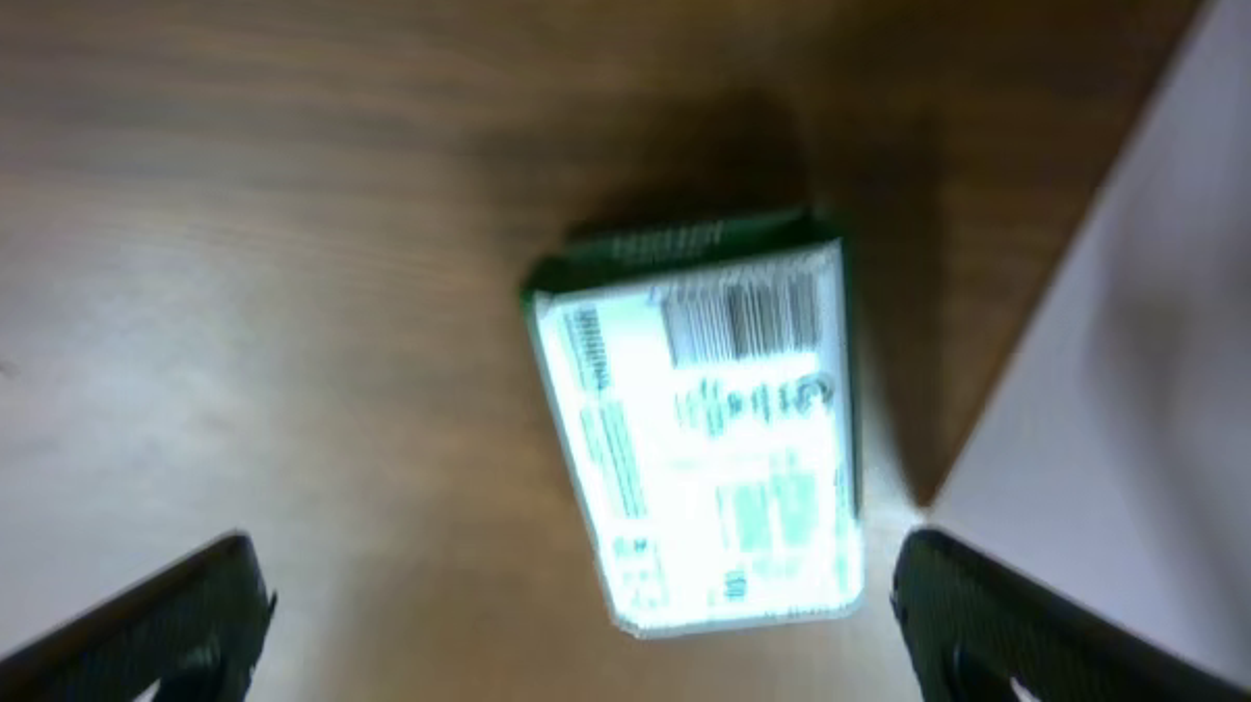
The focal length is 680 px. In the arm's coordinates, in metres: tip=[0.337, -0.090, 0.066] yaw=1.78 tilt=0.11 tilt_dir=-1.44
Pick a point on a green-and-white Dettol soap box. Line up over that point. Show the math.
Green-and-white Dettol soap box: pixel (690, 316)
Where the gripper would land: (610, 397)
Gap right in the picture ≈ 0.015 m
Gap up in the picture ≈ 0.019 m
Picture right, in the arm's axes = (cos(yaw), sin(yaw)) = (cos(1.78), sin(1.78)) = (-0.208, 0.978)
Picture up, in the arm's axes = (-sin(yaw), cos(yaw)) = (-0.978, -0.208)
Move = gap right × picture right + gap up × picture up = 0.015 × (-0.208, 0.978) + 0.019 × (-0.978, -0.208) = (-0.022, 0.011) m
Goal = tip + move = (0.337, -0.090) + (-0.022, 0.011) = (0.315, -0.079) m
Distance to move = √((-0.022)² + 0.011²) = 0.025 m
Lined up already (within 0.02 m)? 0.025 ≥ 0.02, so no
